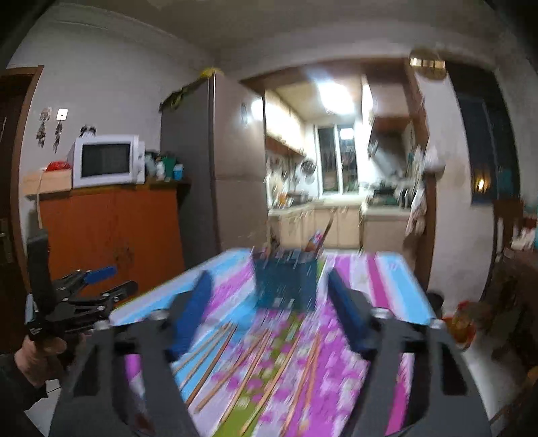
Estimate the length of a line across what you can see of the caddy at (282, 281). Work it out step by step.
Physical size ~ 13.7 cm
Opposite edges: (255, 282), (318, 280)
Apparent size = sqrt((318 - 255)**2 + (282 - 280)**2) = 63 px
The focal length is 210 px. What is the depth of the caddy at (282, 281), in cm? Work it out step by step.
Depth = focal length * physical size / apparent size = 210 * 13.7 / 63 = 45.7 cm
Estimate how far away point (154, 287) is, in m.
0.976
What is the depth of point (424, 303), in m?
0.366
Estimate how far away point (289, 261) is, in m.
0.410
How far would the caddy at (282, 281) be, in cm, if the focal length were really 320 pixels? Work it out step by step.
Depth = focal length * physical size / apparent size = 320 * 13.7 / 63 = 69.6 cm
